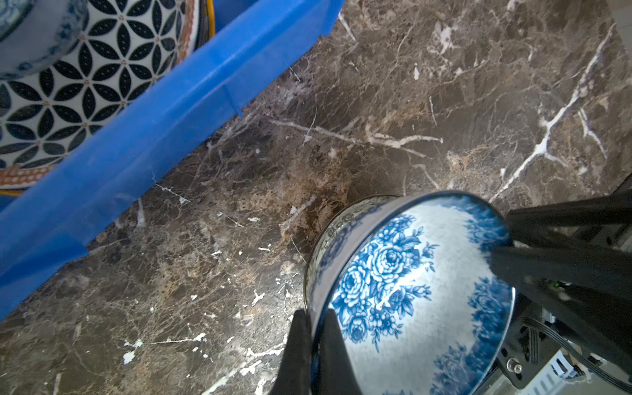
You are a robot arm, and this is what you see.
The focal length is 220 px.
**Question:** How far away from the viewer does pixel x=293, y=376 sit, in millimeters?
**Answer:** Around 62 millimeters.

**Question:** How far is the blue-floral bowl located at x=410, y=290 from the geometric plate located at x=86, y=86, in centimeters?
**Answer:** Approximately 24 centimeters.

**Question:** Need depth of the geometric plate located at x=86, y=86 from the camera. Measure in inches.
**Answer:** Roughly 6 inches.

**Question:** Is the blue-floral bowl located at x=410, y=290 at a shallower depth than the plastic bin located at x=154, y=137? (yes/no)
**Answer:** No.

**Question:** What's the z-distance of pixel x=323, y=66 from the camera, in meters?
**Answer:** It's roughly 0.20 meters from the lens.

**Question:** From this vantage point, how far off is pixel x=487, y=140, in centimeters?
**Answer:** Close to 24 centimeters.

